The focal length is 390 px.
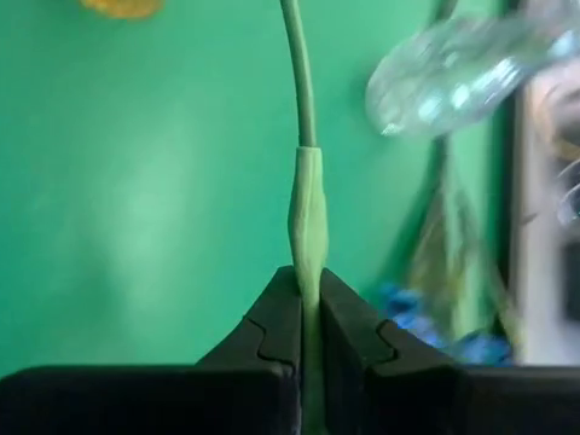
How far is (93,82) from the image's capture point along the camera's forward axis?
0.642 ft

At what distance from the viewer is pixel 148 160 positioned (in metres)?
0.208

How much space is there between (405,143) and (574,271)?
8.511 ft

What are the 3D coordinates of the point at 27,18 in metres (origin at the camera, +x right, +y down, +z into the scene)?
(-0.127, -0.096, 0.181)

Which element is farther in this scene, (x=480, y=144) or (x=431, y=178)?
(x=480, y=144)

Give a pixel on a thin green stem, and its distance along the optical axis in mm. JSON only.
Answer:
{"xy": [307, 218], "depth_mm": 101}

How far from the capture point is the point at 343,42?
303mm

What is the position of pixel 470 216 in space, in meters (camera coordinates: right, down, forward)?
(0.169, 0.000, 0.377)

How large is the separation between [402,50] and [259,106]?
0.360ft

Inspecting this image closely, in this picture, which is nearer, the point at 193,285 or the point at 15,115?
the point at 15,115

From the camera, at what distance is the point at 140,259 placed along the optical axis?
0.200 meters

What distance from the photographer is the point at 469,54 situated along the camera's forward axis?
0.247 m

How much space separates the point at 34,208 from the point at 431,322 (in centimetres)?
27.1

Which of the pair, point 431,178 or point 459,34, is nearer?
point 459,34

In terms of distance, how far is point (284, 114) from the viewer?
0.866 feet

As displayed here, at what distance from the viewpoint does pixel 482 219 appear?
0.389 metres

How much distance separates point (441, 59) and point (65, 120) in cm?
22.6

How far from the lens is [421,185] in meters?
0.339
